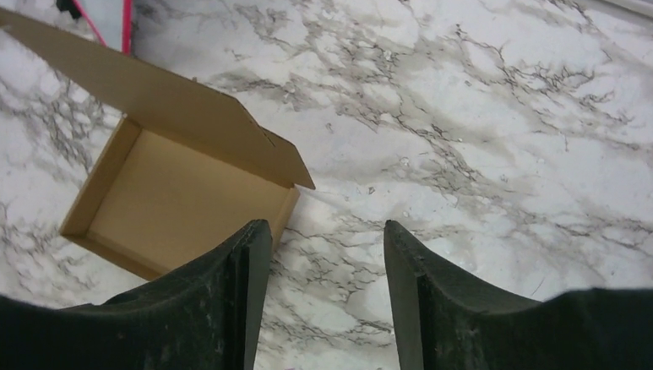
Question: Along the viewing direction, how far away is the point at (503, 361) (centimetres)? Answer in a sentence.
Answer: From the lens, the point at (503, 361) is about 4.5 centimetres away.

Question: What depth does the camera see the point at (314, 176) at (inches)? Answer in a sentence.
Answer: Relative to the camera, the point at (314, 176) sits at a depth of 14.8 inches.

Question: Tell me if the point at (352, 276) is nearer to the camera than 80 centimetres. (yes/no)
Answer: yes

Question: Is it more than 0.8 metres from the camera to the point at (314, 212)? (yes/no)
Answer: no

